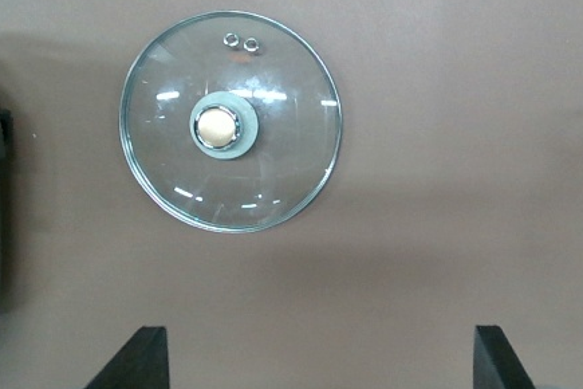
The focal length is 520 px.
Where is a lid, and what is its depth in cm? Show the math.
Location: (231, 116)
Opposite edges: (119, 121), (341, 121)
Apparent span = 341 - 119 = 222 px
Physical span ≈ 23.6 cm
Distance from the camera = focal length × physical span / apparent span = 520 × 23.6 / 222 = 55.3 cm
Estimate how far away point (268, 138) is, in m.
0.56
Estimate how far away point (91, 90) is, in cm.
55.3
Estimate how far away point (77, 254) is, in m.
0.57
